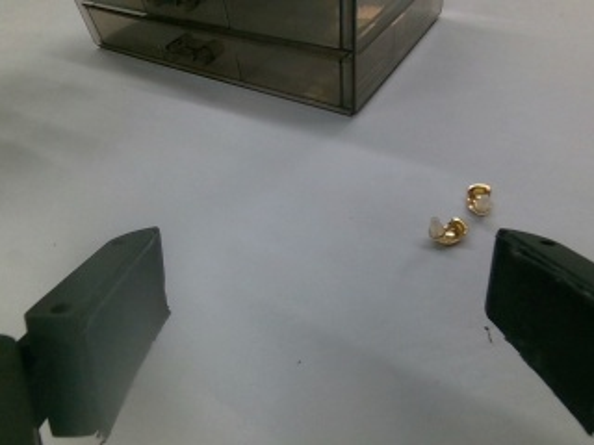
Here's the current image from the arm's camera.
By my estimate, the surface at (470,332) is 14.1 centimeters from the camera.
The scene depth at the surface at (589,143) is 19.1 centimeters.
The surface at (195,241) is at a depth of 18.0 centimeters.
In this image, the depth of the surface at (281,76) is roughly 23.0 centimeters.
The direct distance between the surface at (518,347) and the surface at (281,76) works out to 18.9 centimeters.
Comparing the surface at (385,382) and the surface at (518,347), the smaller distance from the camera belongs to the surface at (518,347).
From the viewpoint of this photo, the surface at (463,360) is 13.5 centimeters away.
